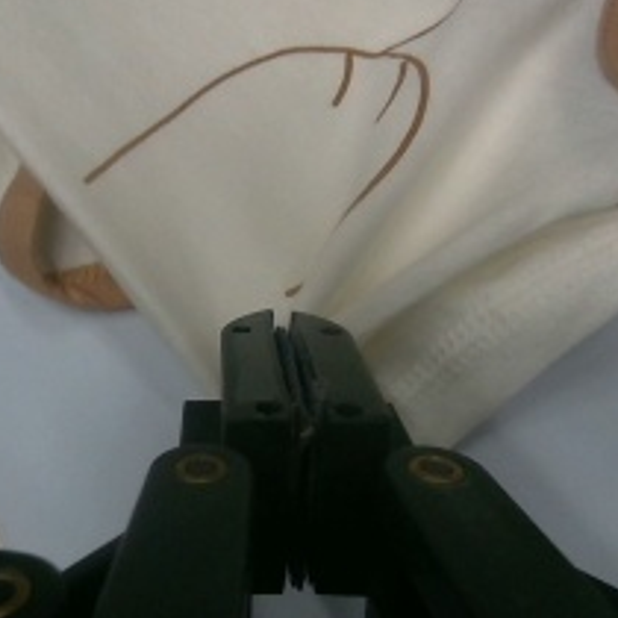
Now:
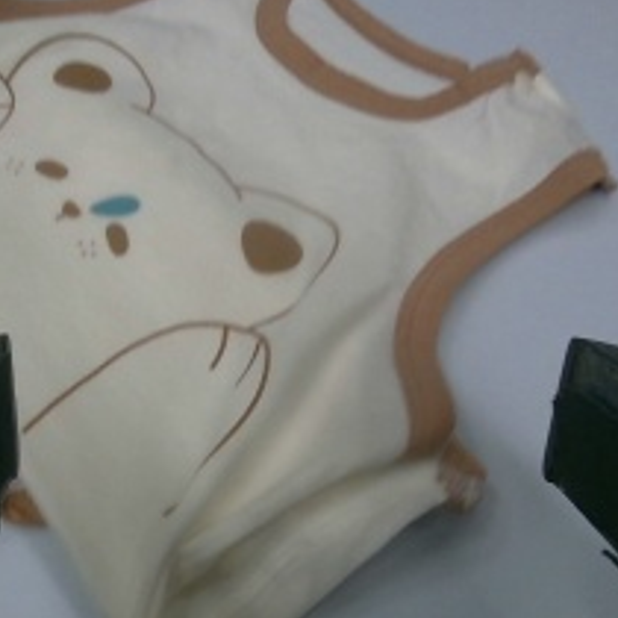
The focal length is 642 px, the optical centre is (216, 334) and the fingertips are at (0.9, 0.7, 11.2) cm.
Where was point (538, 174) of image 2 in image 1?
out of view
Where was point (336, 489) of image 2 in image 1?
[535, 247]
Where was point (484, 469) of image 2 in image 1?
out of view
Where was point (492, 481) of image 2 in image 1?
out of view
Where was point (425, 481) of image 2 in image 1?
out of view
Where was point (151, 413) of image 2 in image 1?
[258, 161]
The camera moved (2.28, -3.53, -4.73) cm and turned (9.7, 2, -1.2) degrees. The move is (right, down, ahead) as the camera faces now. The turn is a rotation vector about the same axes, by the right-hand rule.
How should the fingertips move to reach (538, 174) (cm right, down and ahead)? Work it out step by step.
Same point in image 1: out of view, so can't triangulate
Estimated depth: about 22.3 cm
Right of the camera = (x - centre x) * depth / focal length = (538 - 216) * 22.3 / 642 = 11.2 cm
Down from the camera = (y - centre y) * depth / focal length = (174 - 334) * 22.3 / 642 = -5.6 cm
From the fingertips = (right, down, depth) - fingertips = (11.2, -5.6, 22.3) - (0.9, 0.7, 11.2) = (10.3, -6.3, 11.1) cm
Is that point where the fingertips would close? no
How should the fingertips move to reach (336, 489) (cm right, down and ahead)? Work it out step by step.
Same point in image 1: (535, 247)
Lens distortion: small
With the camera's turn undone = (535, 247) rotated by (-9.7, -2, 1.2) degrees = (506, 363)
Disparity in x = 506 - 336 = 170 px
Pixels from centre = 506 - 216 = 290 px
Depth = (focal length * move right - pixels from centre * move ahead) / disparity = (642 * 2.28 - 290 * (-4.73)) / 170 = (1463.76 - (-1371.7)) / 170 = 2835.46 / 170 = 16.7 cm
Right of the camera = (x - centre x) * depth / focal length = (336 - 216) * 16.7 / 642 = 3.1 cm
Down from the camera = (y - centre y) * depth / focal length = (489 - 334) * 16.7 / 642 = 4.0 cm
From the fingertips = (right, down, depth) - fingertips = (3.1, 4.0, 16.7) - (0.9, 0.7, 11.2) = (2.2, 3.3, 5.5) cm
Is that point where the fingertips would close? no
